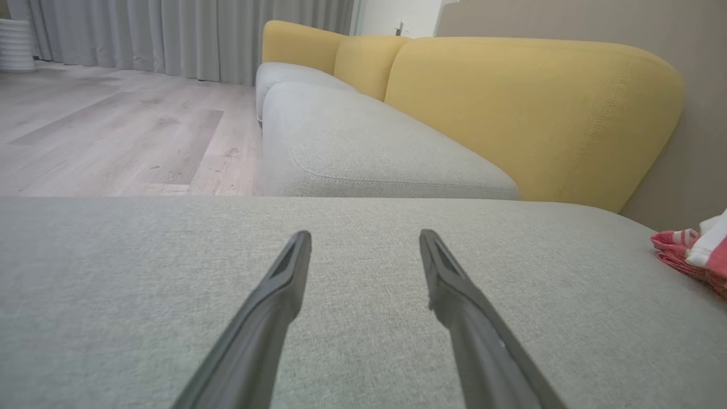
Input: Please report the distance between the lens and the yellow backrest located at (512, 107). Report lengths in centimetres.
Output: Somewhere near 74.5 cm.
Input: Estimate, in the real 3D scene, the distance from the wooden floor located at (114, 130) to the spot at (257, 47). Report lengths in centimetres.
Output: Somewhere around 216.5 cm.
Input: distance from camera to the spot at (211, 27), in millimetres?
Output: The depth is 2699 mm.
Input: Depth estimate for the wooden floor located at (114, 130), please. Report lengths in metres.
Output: Somewhere near 1.290 m.
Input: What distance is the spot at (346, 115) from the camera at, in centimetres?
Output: It's about 76.7 cm away.
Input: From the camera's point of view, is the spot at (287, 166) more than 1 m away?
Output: no
